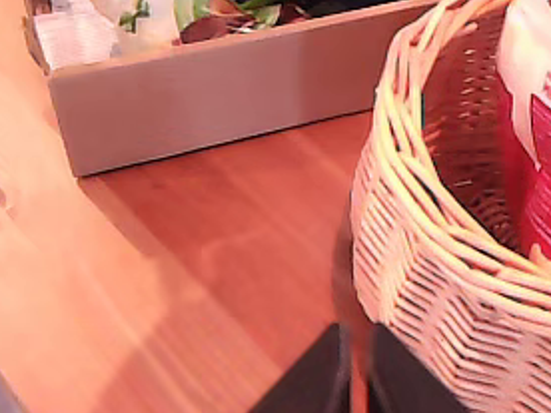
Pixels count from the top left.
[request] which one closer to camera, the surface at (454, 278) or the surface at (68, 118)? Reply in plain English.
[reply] Depth-wise, of the surface at (454, 278) and the surface at (68, 118), the nearer is the surface at (454, 278).
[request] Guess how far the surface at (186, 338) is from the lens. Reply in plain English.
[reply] In camera coordinates, the surface at (186, 338) has a depth of 38.9 cm.
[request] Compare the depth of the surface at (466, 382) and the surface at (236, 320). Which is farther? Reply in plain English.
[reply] Checking the surface at (466, 382) against the surface at (236, 320), the farther from the camera turns out to be the surface at (236, 320).
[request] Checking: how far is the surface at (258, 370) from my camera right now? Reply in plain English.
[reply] The range from the camera to the surface at (258, 370) is 37.8 cm.
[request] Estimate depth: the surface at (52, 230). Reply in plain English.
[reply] Looking through the camera, the surface at (52, 230) is about 42.8 cm away.
